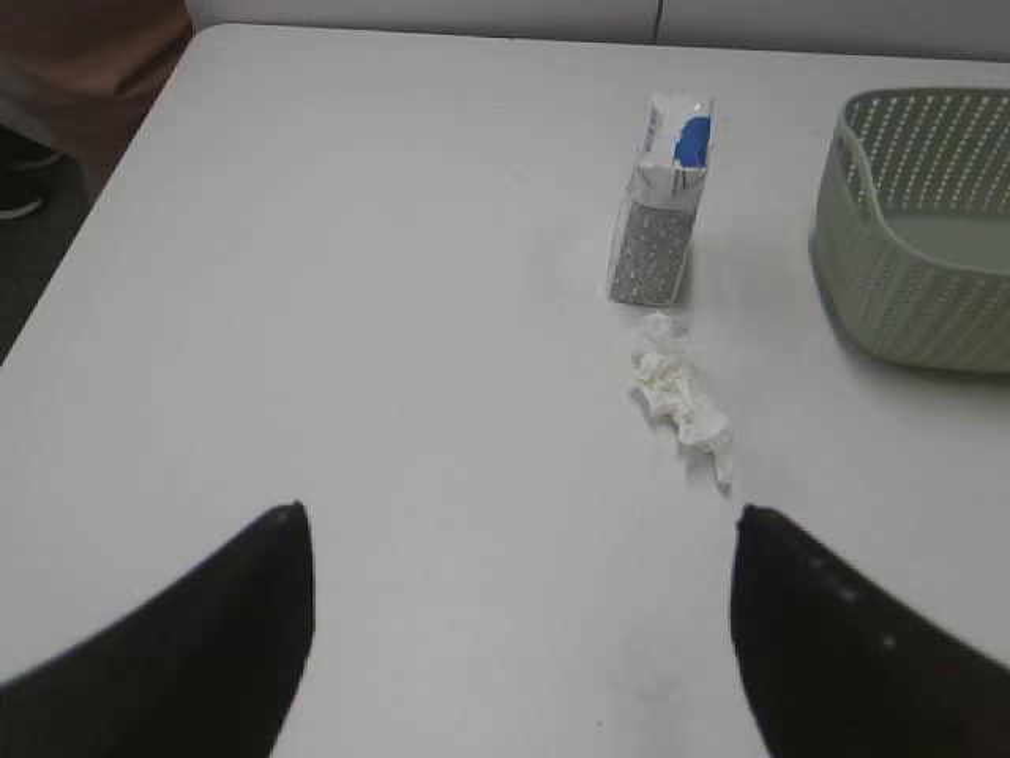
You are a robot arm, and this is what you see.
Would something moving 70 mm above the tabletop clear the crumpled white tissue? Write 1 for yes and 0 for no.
1
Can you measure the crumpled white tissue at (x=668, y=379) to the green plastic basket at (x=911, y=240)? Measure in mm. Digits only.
218
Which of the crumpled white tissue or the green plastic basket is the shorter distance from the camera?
crumpled white tissue
